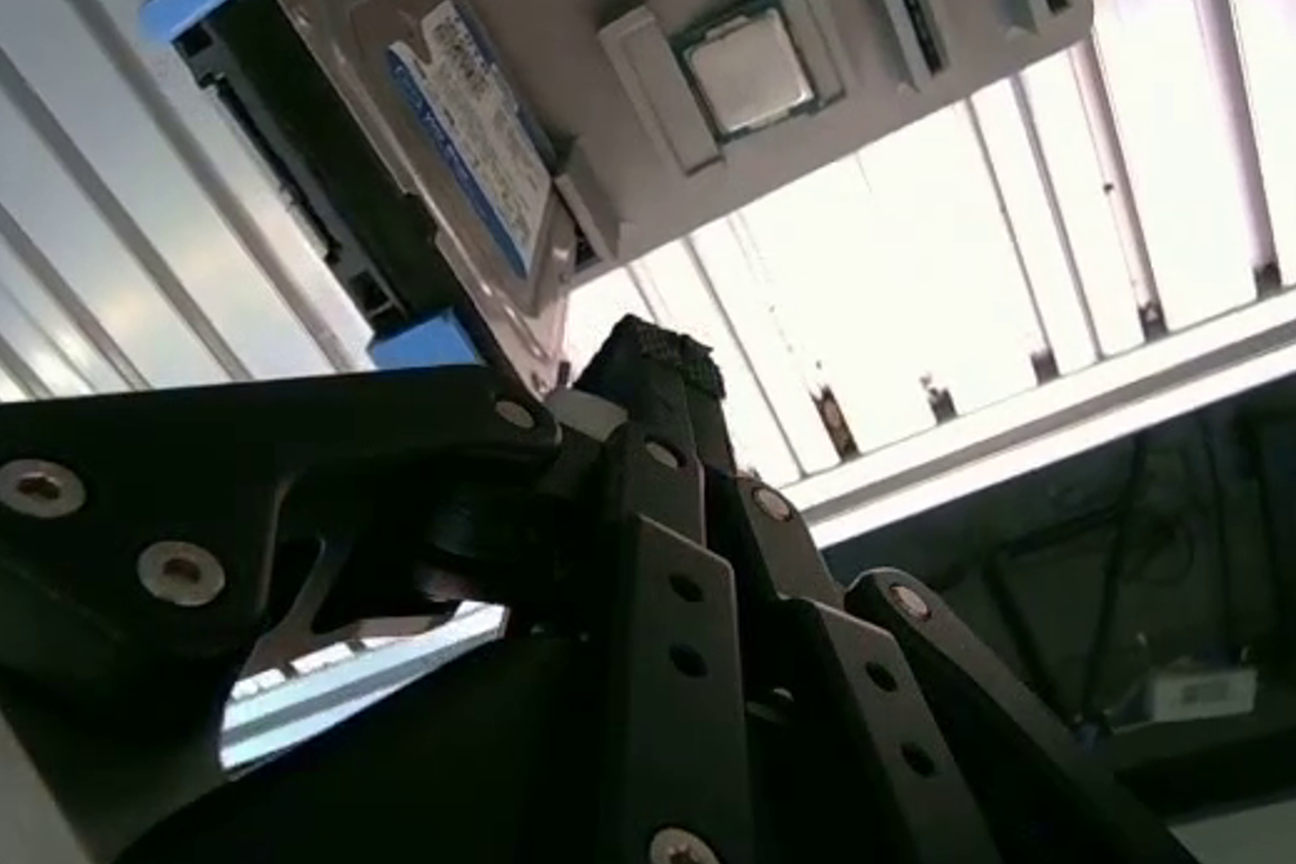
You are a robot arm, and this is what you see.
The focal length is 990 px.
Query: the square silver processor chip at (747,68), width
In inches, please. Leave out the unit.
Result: 1.2
